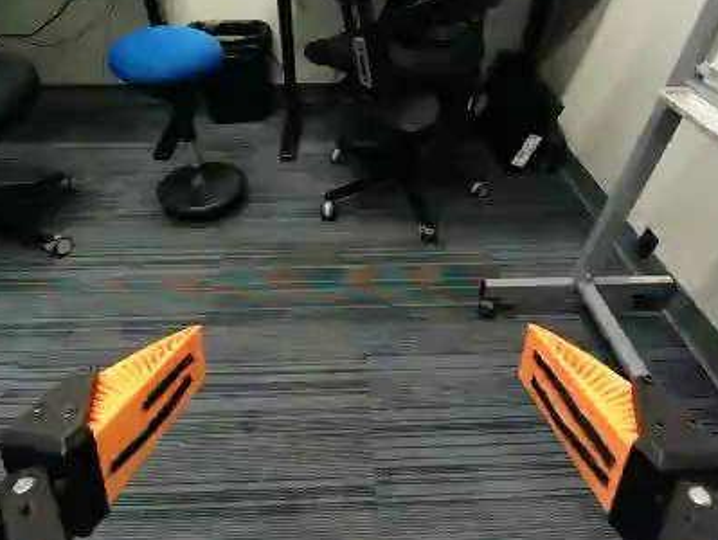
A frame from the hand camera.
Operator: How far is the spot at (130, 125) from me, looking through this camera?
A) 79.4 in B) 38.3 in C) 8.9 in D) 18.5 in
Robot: A
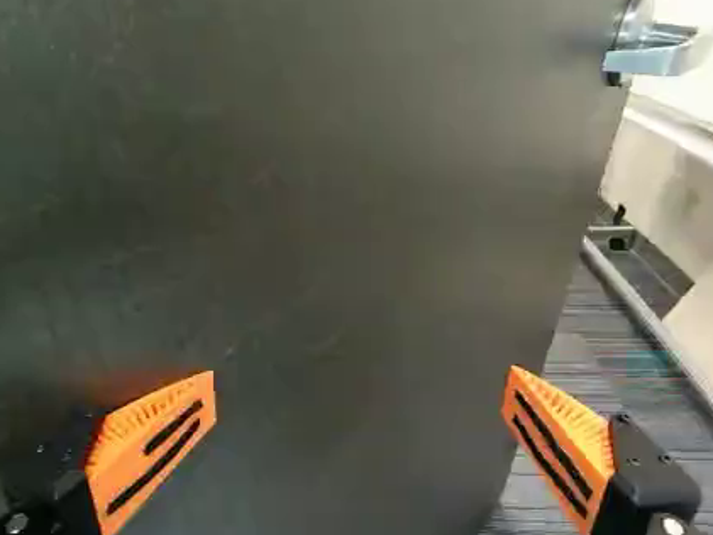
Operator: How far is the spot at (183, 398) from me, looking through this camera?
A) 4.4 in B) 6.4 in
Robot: B
